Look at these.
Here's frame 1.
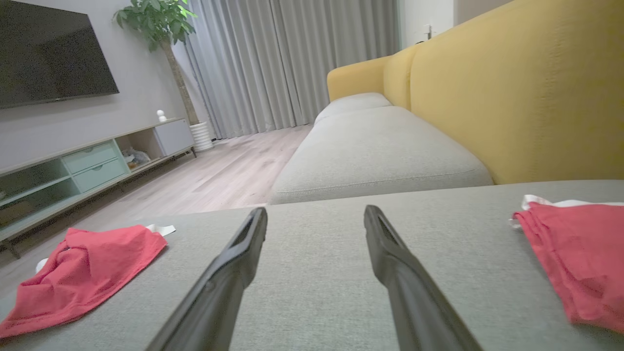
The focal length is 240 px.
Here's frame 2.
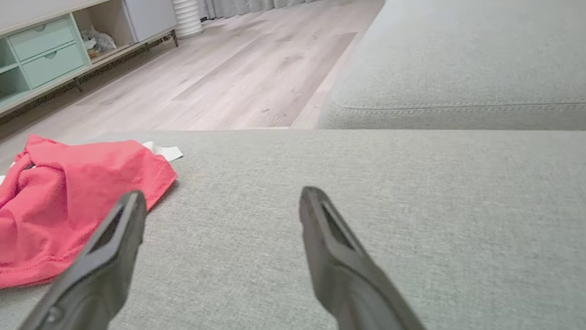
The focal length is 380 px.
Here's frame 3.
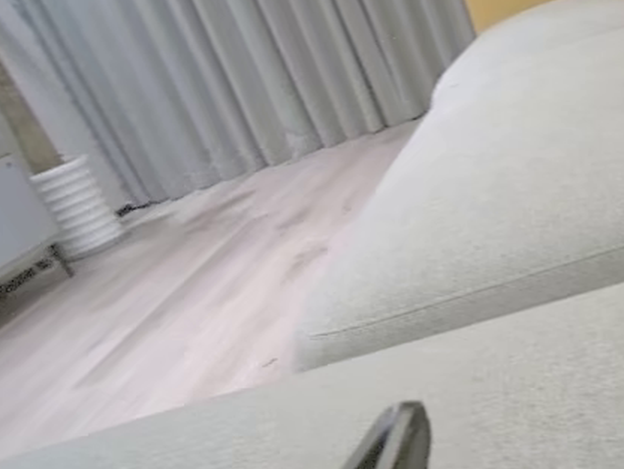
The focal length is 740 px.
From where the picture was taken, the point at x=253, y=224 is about two hundred eighty-five centimetres away.
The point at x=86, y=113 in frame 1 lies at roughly two hundred seven centimetres from the camera.
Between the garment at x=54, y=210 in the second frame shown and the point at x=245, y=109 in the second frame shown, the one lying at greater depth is the point at x=245, y=109 in the second frame shown.
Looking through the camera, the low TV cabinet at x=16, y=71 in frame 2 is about one hundred seventy-eight centimetres away.
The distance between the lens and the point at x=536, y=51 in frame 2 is fifty-four centimetres.
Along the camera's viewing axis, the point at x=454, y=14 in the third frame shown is three hundred fifty-eight centimetres out.
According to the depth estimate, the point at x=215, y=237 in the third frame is two hundred eighty-nine centimetres from the camera.
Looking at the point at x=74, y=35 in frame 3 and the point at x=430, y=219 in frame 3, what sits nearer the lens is the point at x=430, y=219 in frame 3.
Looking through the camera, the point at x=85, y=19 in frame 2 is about two hundred forty-five centimetres away.
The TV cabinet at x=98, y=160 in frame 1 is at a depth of one hundred eighty-five centimetres.
